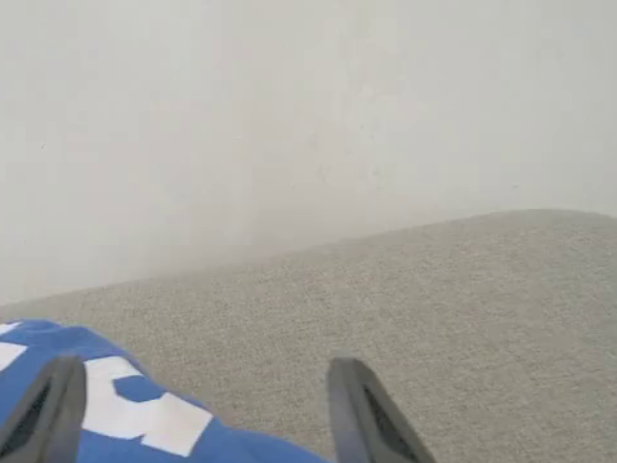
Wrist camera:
Which of the white wall at column 161, row 26 or the surface at column 370, row 422 is the shorter distance from the camera?
surface at column 370, row 422

Where along the depth axis is the surface at column 26, row 22, counting from the camera? [mm] Digits only.
385

For the log: distance between the surface at column 142, row 143 and the white wall at column 161, row 26? [mm] Digits only.
79

